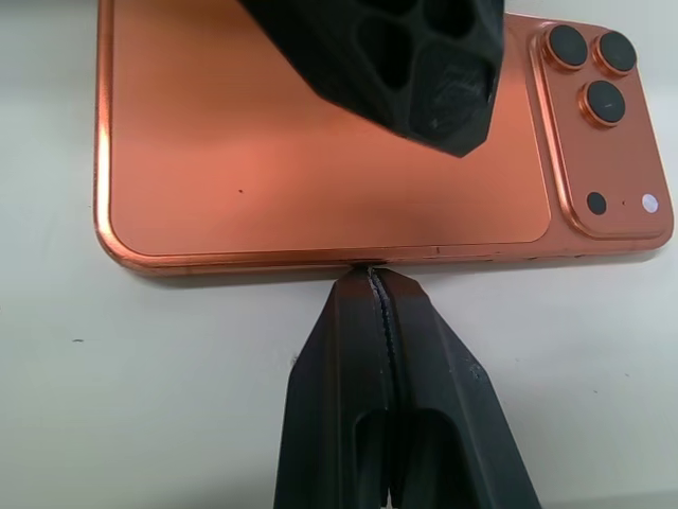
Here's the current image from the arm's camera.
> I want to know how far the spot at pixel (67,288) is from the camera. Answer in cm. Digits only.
9.0
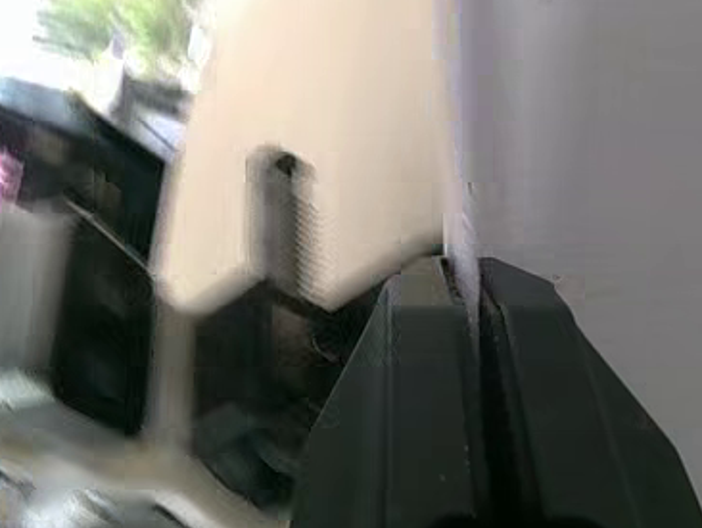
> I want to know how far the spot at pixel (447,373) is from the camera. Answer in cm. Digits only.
6.8
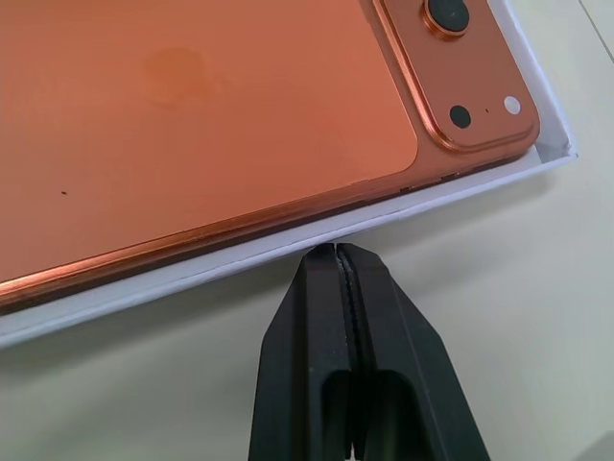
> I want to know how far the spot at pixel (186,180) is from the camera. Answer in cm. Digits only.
8.5
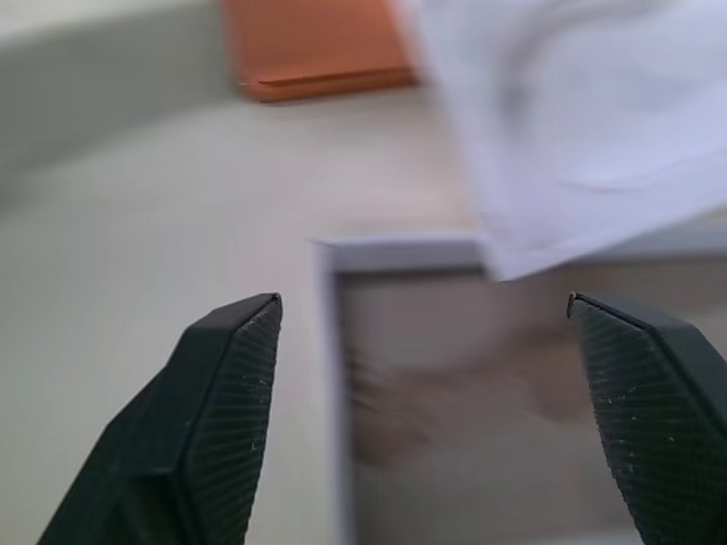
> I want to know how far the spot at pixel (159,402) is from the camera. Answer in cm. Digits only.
6.5
